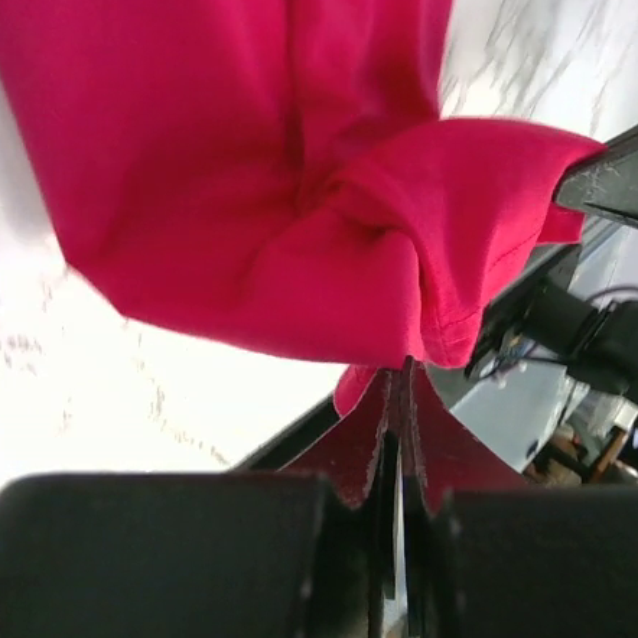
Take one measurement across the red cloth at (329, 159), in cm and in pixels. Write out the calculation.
Real size: about 19.0 cm
Edges: (31, 159), (580, 159)
Size in the image = 580 - 31 = 549 px
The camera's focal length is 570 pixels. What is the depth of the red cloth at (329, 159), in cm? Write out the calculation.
Depth = focal length * real size / size in the image = 570 * 19.0 / 549 = 19.7 cm
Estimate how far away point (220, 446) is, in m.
0.294
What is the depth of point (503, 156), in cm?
20.4
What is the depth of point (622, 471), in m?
3.296
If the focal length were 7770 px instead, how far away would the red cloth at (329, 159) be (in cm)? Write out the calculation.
Depth = focal length * real size / size in the image = 7770 * 19.0 / 549 = 268.9 cm
